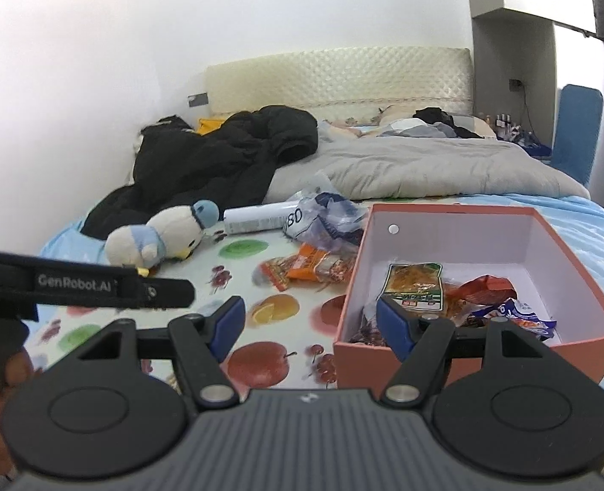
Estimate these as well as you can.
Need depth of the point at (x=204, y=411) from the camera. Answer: 0.06 m
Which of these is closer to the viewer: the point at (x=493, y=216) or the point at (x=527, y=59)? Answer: the point at (x=493, y=216)
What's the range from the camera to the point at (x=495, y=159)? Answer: 0.84 m
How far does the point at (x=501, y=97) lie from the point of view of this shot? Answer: 1.65 m
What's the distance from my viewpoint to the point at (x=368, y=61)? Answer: 1.72 m
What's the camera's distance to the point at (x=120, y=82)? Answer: 1.60 m
